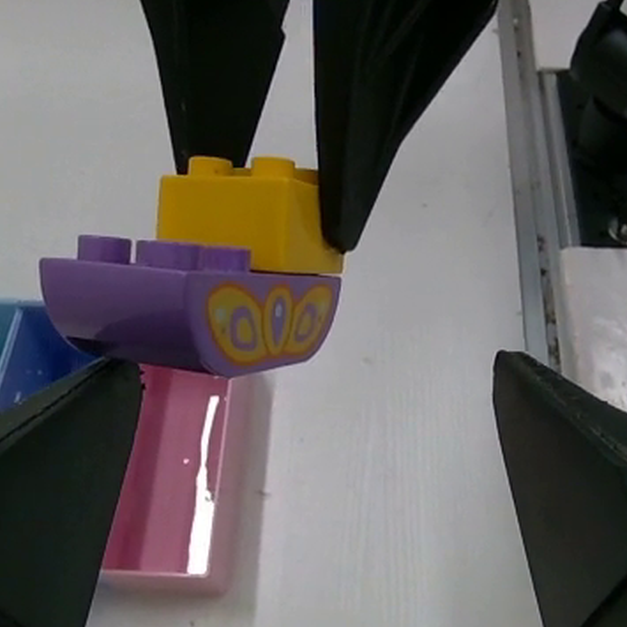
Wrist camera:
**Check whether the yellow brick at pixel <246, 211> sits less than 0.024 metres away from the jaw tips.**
nope

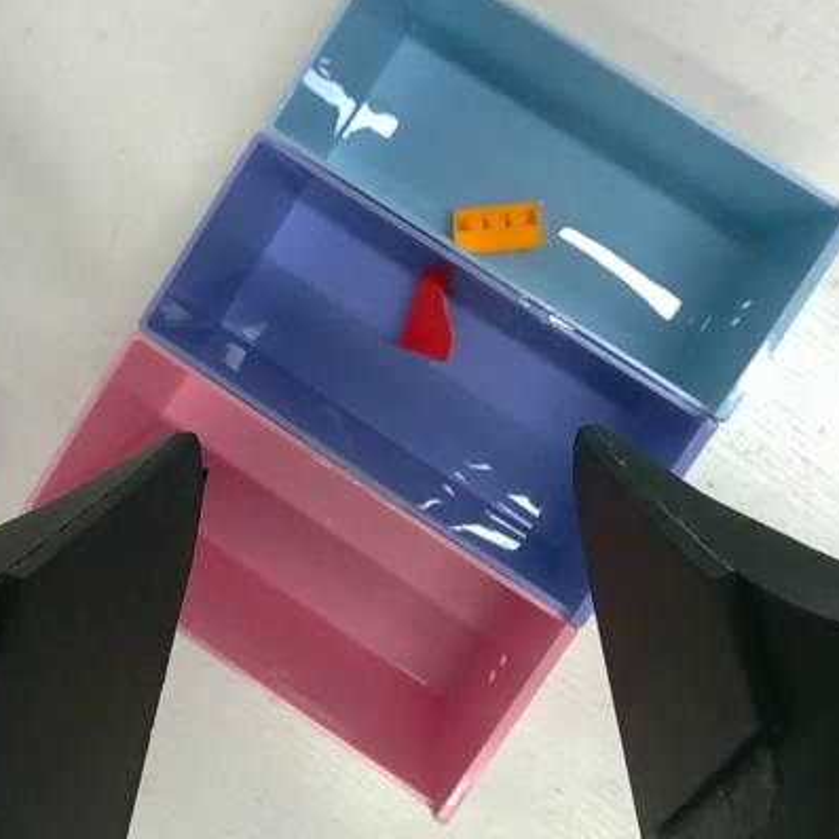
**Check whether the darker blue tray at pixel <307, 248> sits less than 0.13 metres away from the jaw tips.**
nope

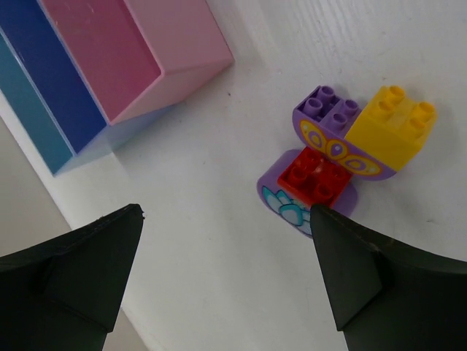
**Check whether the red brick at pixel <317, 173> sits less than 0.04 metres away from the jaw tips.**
nope

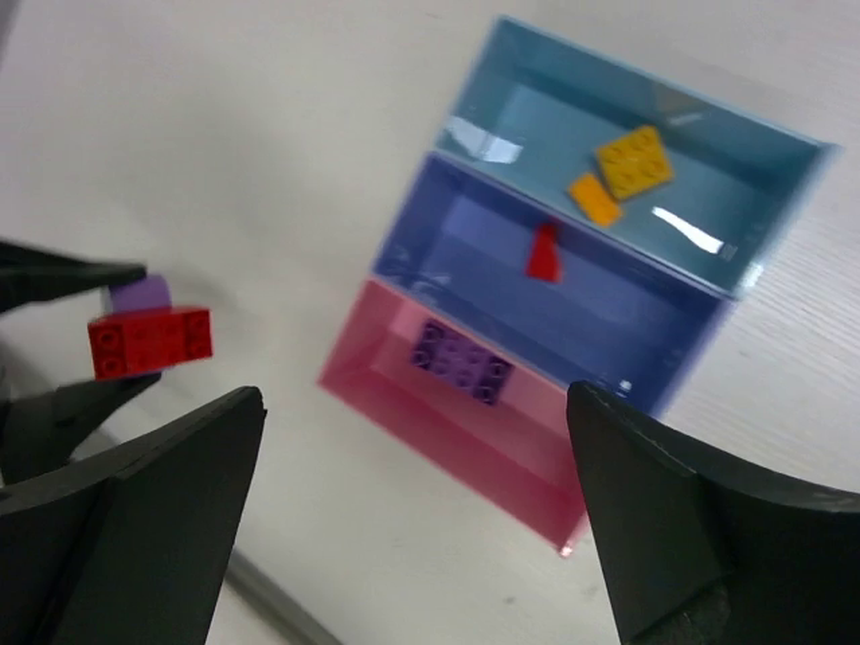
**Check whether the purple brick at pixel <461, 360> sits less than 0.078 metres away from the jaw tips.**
nope

